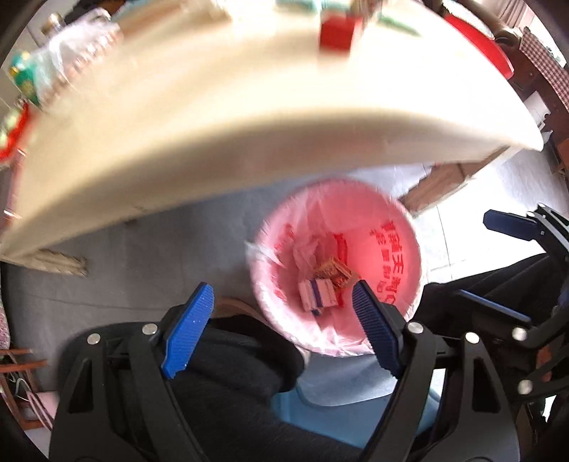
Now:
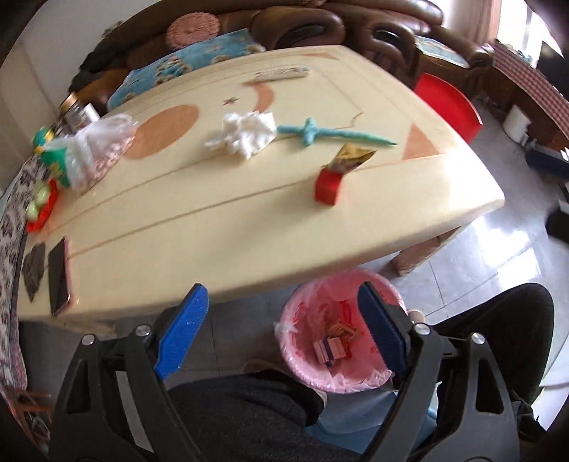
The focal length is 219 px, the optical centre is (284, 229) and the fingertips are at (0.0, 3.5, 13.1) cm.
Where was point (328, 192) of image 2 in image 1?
[338, 32]
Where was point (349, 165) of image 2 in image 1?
[370, 1]
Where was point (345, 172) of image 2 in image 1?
[364, 14]
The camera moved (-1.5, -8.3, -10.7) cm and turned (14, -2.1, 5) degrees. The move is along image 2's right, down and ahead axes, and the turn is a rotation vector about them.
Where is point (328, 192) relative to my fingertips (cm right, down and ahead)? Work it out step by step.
Same point in image 1: (338, 32)
Lens distortion: too large to triangulate
Depth ~ 25.4 cm
Right of the camera = (x - centre x) * depth / focal length = (328 - 284) * 25.4 / 219 = 5.1 cm
Down from the camera = (y - centre y) * depth / focal length = (192 - 229) * 25.4 / 219 = -4.3 cm
Offset = (right, down, depth) - fingertips = (5.1, -4.3, 25.4) - (0.0, 3.5, 13.1) = (5.1, -7.8, 12.3) cm
Would the fingertips close on that exact spot? no
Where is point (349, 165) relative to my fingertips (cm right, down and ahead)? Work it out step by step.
Same point in image 1: (370, 1)
Lens distortion: too large to triangulate
Depth ~ 22.4 cm
Right of the camera ~ 7.0 cm
Down from the camera ~ -6.9 cm
Offset = (right, down, depth) - fingertips = (7.0, -6.9, 22.4) - (0.0, 3.5, 13.1) = (7.0, -10.4, 9.3) cm
Would the fingertips close on that exact spot? no
